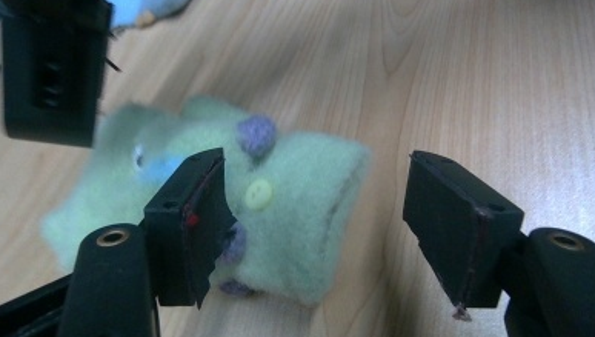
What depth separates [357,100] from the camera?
0.169 metres

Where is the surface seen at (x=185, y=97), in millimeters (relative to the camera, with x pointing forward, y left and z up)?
(210, 72, 45)

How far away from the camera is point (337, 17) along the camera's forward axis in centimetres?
20.8

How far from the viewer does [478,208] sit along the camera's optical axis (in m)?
0.069

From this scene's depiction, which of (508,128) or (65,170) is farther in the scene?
(65,170)

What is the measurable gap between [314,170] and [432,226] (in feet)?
0.120

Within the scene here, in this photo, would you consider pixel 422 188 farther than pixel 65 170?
No

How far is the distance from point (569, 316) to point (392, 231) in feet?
0.263

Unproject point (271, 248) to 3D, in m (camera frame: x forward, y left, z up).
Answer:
(0.100, 0.008, -0.024)

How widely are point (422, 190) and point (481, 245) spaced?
24mm

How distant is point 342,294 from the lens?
12.3 centimetres

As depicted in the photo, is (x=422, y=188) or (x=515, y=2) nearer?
(x=422, y=188)

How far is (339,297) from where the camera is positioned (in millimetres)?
123

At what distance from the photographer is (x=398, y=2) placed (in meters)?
0.200

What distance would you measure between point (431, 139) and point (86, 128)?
129 mm

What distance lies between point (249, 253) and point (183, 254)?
0.038 meters

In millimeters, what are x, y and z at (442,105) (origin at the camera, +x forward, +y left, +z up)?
(154, -66, 29)

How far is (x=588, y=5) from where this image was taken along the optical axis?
0.161 meters

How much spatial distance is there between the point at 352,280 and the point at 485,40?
0.440ft

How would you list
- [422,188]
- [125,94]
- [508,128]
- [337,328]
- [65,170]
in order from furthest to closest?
[125,94]
[65,170]
[508,128]
[337,328]
[422,188]

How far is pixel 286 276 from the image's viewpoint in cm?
9.9

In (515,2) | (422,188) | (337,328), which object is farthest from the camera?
(515,2)

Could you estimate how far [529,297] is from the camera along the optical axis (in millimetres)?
64
